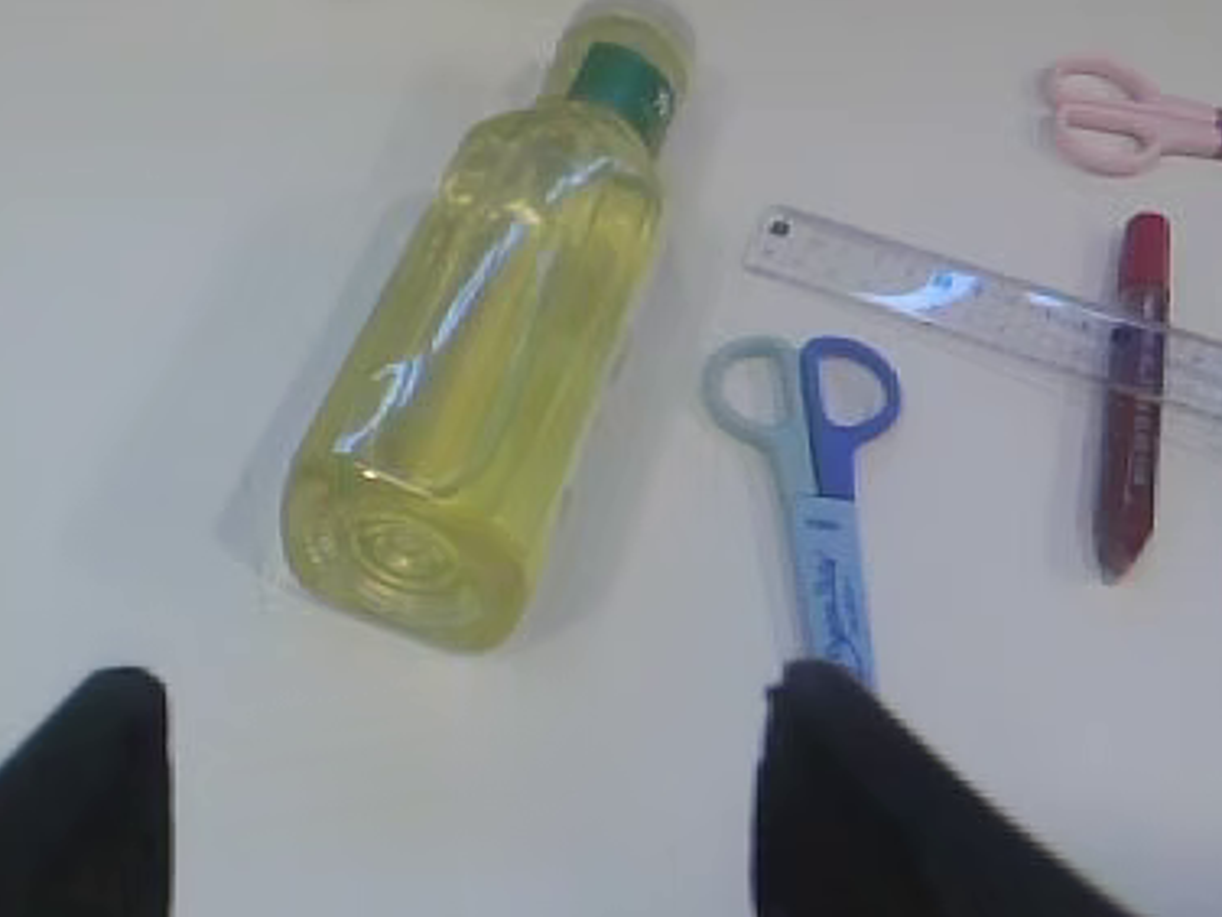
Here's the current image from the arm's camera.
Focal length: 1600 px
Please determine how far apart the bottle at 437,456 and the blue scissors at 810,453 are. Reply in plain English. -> As the crow flies, the bottle at 437,456 to the blue scissors at 810,453 is 12.3 centimetres.
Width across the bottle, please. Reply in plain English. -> The bottle is approximately 5.8 centimetres in width.
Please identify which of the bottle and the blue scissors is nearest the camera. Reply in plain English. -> Looking at the bottle and the blue scissors, the camera sits closer to the bottle.
